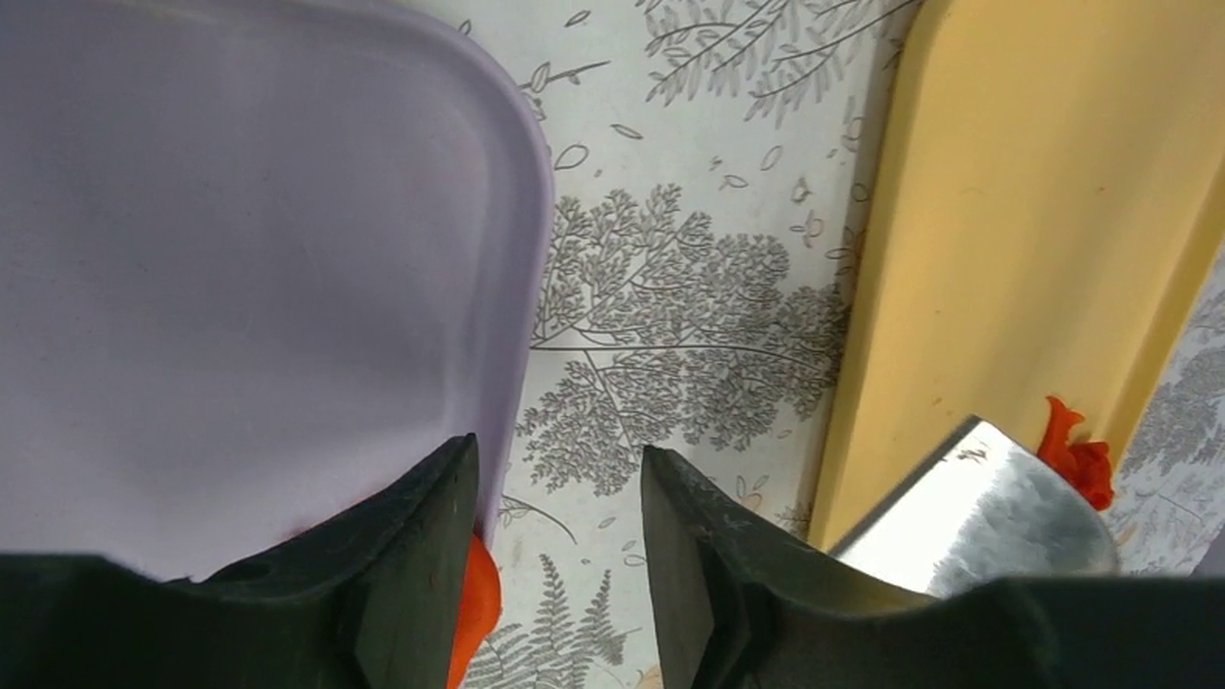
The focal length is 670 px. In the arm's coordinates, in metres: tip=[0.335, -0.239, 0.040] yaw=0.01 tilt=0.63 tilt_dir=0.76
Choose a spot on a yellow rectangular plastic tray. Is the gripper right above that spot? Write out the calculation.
Yellow rectangular plastic tray: pixel (1048, 224)
Going straight down, the gripper lands at: (509, 409)
Error right in the picture ≈ 0.215 m
Error up in the picture ≈ 0.026 m
Picture right, in the arm's axes = (cos(yaw), sin(yaw)) = (cos(0.01), sin(0.01)) = (1.000, 0.010)
Picture up, in the arm's axes = (-sin(yaw), cos(yaw)) = (-0.010, 1.000)
Move = error right * picture right + error up * picture up = 0.215 * (1.000, 0.010) + 0.026 * (-0.010, 1.000) = (0.215, 0.028) m
Goal = tip + move = (0.335, -0.239) + (0.215, 0.028) = (0.550, -0.211) m
Distance to move = sqrt(0.215^2 + 0.028^2) = 0.217 m
Lined up (within 0.02 m)? 0.217 >= 0.02, so no
